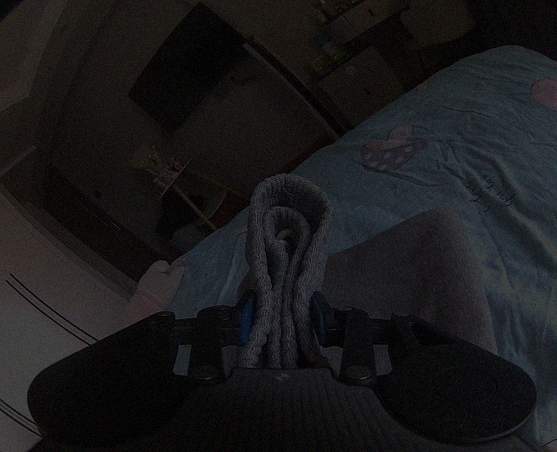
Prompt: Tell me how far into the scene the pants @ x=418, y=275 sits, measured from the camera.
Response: 23.5 centimeters or so.

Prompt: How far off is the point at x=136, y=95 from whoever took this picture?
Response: 160.1 centimeters from the camera.

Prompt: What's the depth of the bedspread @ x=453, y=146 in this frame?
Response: Approximately 33.3 centimeters.

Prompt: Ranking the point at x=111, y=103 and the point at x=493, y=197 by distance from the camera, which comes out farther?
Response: the point at x=111, y=103

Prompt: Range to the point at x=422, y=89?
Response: The camera is 47.4 centimeters from the point at x=422, y=89.

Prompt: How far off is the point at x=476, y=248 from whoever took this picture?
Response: The camera is 23.7 centimeters from the point at x=476, y=248.

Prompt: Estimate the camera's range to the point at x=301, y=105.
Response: Roughly 169.7 centimeters.

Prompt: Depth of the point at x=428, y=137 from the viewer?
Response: The depth is 38.5 centimeters.

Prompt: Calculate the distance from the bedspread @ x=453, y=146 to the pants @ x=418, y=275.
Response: Looks like 24.6 centimeters.

